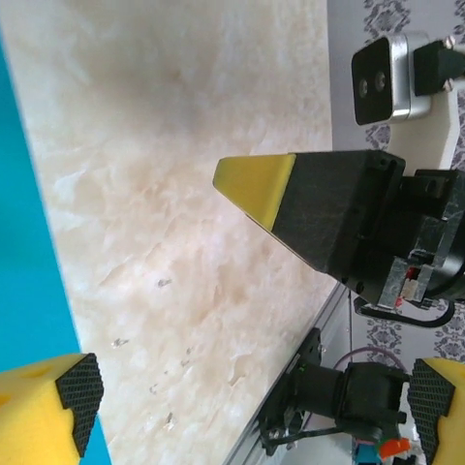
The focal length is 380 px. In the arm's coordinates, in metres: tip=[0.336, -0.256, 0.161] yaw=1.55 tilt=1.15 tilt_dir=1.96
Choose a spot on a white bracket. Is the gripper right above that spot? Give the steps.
White bracket: at (443, 126)
Going straight down, the gripper lands: left of the image
Error right in the image ~ 0.127 m
Error up in the image ~ 0.081 m
Image right, in the arm's axes = (cos(yaw), sin(yaw)) = (cos(1.55), sin(1.55)) = (0.021, 1.000)
Image up, in the arm's axes = (-sin(yaw), cos(yaw)) = (-1.000, 0.021)
Move = error right * image right + error up * image up = 0.127 * (0.021, 1.000) + 0.081 * (-1.000, 0.021) = (-0.078, 0.129) m
New position = tip + move = (0.336, -0.256) + (-0.078, 0.129) = (0.258, -0.127) m
Distance to move = sqrt((-0.078)**2 + 0.129**2) = 0.151 m
Lined up (within 0.02 m)? 0.151 >= 0.02, so no
